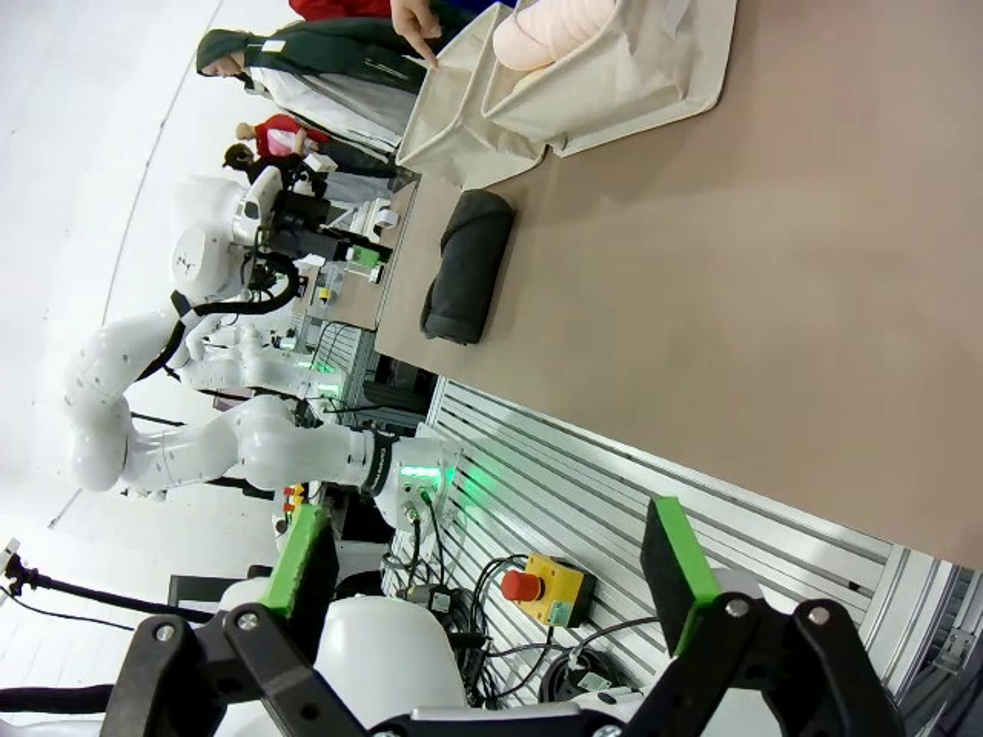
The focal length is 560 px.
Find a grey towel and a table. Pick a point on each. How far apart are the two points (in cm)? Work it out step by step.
Grey towel: at (469, 269), depth ≈ 71.7 cm
Table: at (738, 307), depth ≈ 38.8 cm
Gap in the image plane ≈ 23.1 cm
Depth gap = 71.7 − 38.8 = 32.9 cm
Total distance = √(gap in the image plane² + depth gap²) = √(23.1² + 32.9²) = 40.2 cm
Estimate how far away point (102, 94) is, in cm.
312.9
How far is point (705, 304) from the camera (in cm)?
41.8
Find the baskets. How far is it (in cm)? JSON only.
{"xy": [584, 79], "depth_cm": 46.5}
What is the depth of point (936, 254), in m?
0.252
